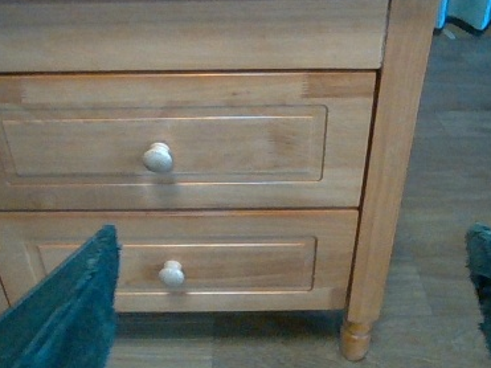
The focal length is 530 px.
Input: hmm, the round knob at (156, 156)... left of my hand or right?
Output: left
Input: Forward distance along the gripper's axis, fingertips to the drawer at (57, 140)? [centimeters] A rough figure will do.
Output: around 32 cm
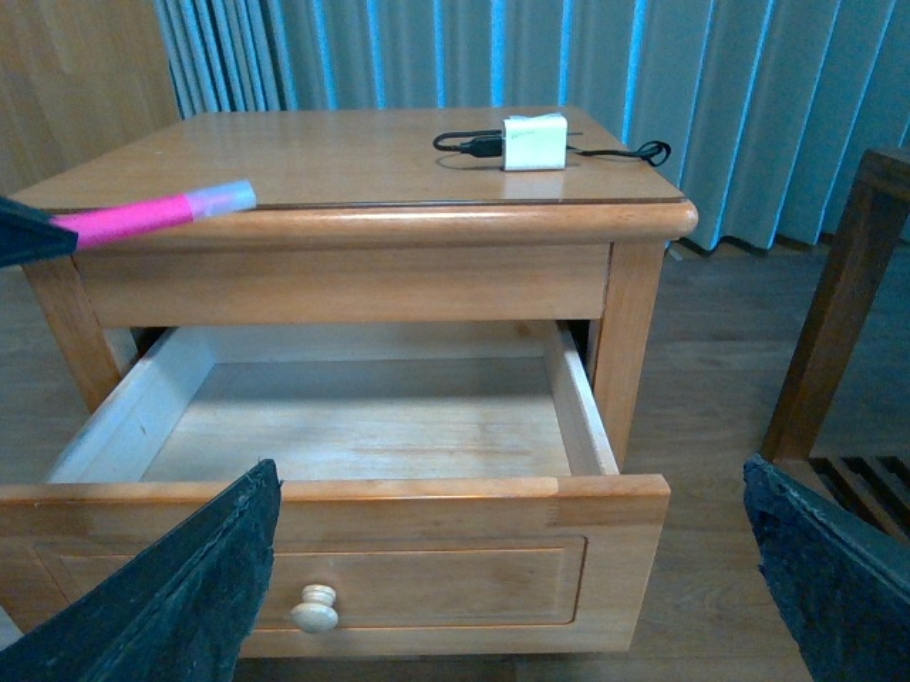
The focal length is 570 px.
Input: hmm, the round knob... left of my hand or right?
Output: left
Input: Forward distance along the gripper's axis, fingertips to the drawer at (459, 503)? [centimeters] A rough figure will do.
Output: around 13 cm
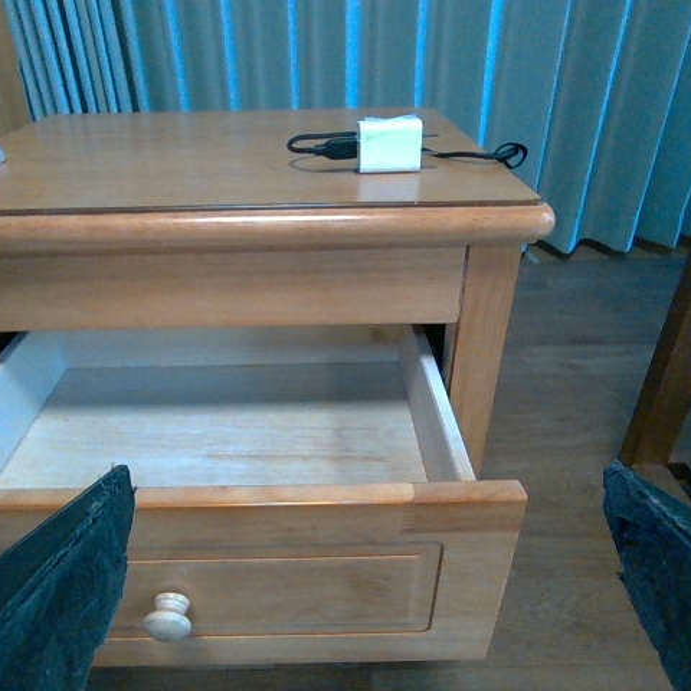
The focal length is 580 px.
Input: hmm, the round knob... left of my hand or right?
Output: left
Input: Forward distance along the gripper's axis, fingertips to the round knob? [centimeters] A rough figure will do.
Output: around 11 cm
